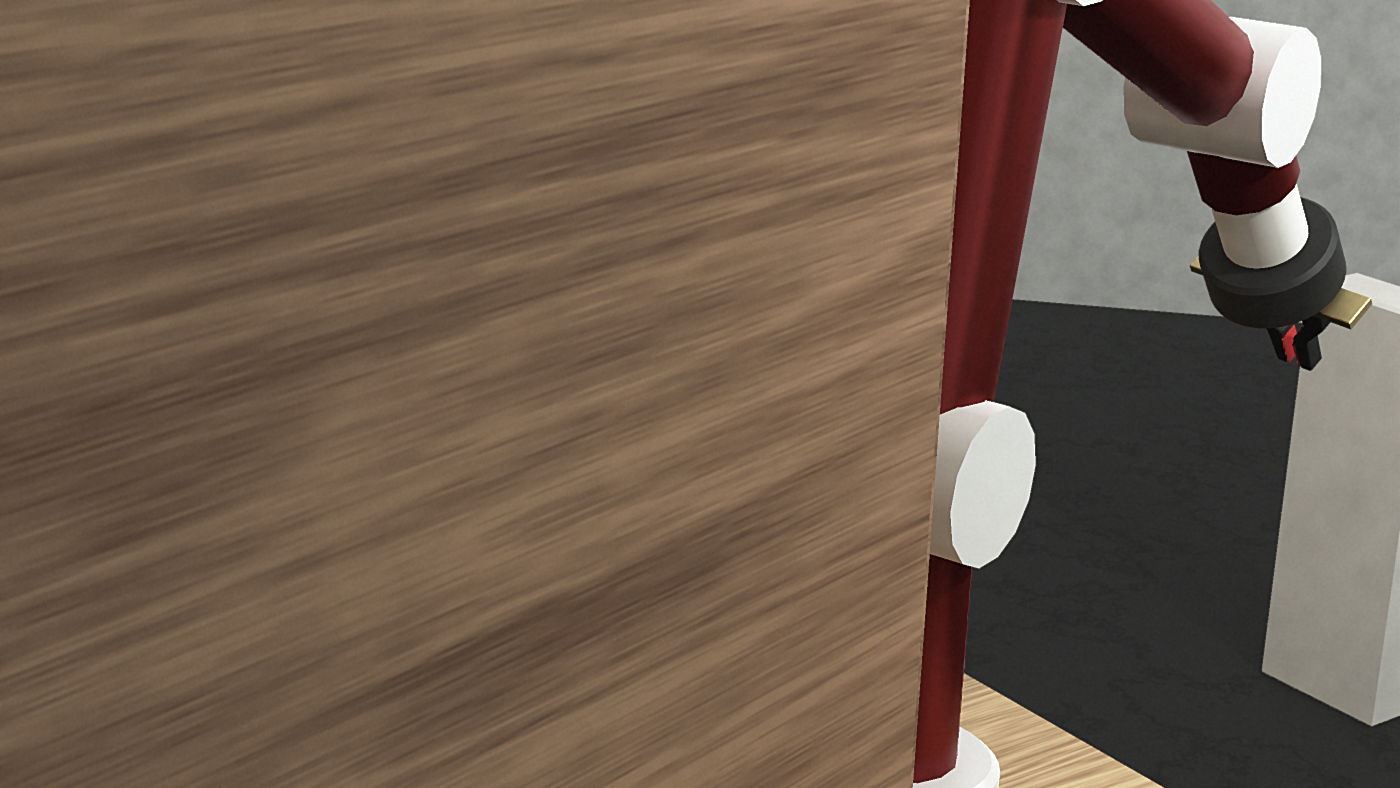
Tell me if the point at (1050, 243) is farther away than the point at (981, 655).
Yes.
does the point at (941, 673) sit further than 50 cm away from the lens
Yes.
What distance separates the point at (903, 501) from the camera?
Roughly 89.6 cm from the viewpoint.
Who's closer to the camera, the point at (104, 722) or the point at (786, 53)?
The point at (104, 722) sits closer.
